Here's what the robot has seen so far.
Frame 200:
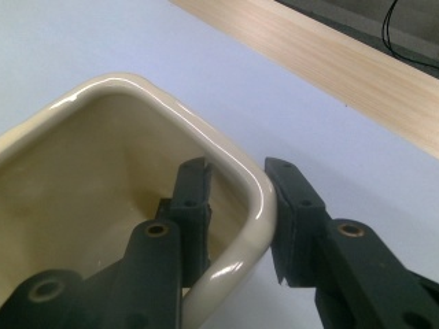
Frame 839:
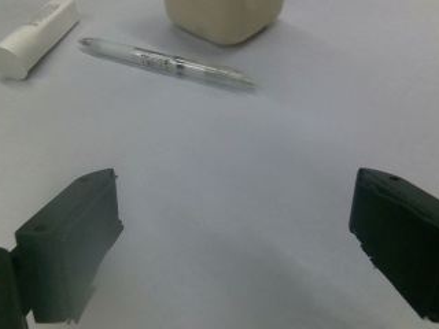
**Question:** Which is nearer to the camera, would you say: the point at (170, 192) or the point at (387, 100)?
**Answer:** The point at (170, 192)

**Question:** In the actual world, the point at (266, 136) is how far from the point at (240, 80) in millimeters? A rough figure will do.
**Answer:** ~48 mm

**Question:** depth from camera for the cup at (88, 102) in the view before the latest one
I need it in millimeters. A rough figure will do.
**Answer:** ~86 mm

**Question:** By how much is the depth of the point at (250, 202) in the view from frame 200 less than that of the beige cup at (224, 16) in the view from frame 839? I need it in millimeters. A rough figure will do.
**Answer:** 141 mm

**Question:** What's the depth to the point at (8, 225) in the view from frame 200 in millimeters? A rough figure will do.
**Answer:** ~87 mm

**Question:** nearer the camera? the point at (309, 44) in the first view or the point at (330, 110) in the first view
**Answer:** The point at (330, 110) in the first view

